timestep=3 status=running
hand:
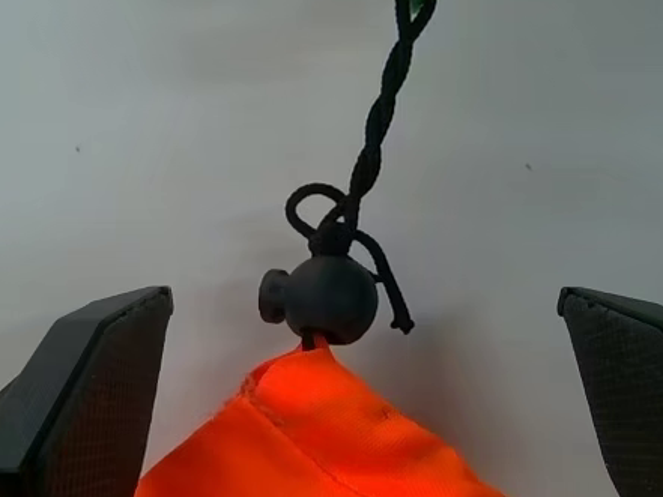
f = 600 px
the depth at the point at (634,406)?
Around 3.3 inches.
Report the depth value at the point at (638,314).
3.3 inches or so.
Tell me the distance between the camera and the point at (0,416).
2.4 inches, roughly.
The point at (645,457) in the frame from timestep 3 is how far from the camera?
3.2 inches, roughly.
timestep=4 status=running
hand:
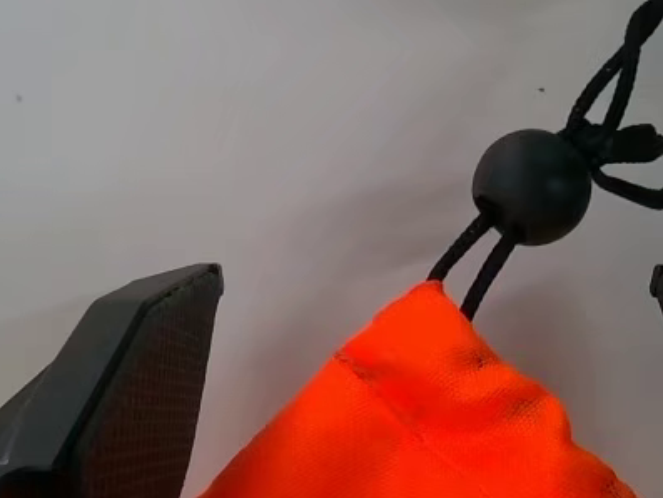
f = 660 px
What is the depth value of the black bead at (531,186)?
The black bead at (531,186) sits about 3.8 inches away.
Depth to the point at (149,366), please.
Approximately 3.1 inches.
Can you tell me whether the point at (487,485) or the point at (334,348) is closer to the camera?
The point at (487,485) is the nearer one.
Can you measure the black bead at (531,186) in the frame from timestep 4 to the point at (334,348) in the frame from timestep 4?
~1.7 inches
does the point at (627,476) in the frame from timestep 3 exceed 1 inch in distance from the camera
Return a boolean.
true
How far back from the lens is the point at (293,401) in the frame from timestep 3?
It's roughly 3.6 inches from the lens.
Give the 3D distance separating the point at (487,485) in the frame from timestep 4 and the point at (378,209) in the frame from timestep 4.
About 2.2 inches.
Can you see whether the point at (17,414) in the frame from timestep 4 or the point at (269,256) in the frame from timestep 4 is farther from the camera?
Looks like the point at (269,256) in the frame from timestep 4.
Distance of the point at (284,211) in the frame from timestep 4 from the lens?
It's roughly 4.8 inches from the lens.
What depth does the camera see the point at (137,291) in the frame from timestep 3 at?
Approximately 3.9 inches.
